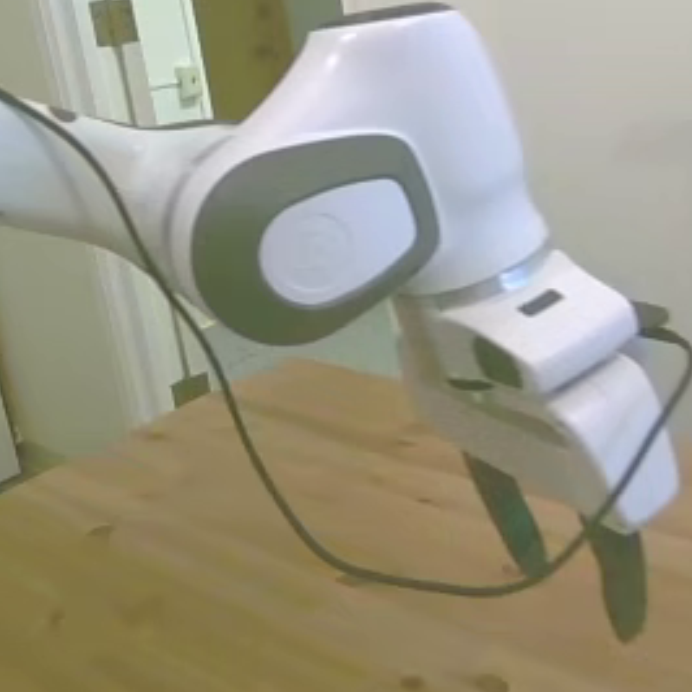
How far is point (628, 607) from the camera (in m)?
0.555
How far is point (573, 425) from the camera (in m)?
0.464
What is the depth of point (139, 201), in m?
0.515
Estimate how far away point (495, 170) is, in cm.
48.8
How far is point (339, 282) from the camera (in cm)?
44.3
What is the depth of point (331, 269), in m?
0.440
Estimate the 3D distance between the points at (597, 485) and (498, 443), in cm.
8.5
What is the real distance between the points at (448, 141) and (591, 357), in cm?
12.1
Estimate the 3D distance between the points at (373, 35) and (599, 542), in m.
0.278
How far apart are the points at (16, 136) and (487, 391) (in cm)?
26.5
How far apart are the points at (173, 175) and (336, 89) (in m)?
0.092
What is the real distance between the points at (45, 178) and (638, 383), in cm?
29.9
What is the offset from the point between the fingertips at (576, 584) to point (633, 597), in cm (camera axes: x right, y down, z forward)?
2.5, -0.7, -4.3
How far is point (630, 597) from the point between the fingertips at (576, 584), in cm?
5.1
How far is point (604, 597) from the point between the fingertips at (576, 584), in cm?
5.3
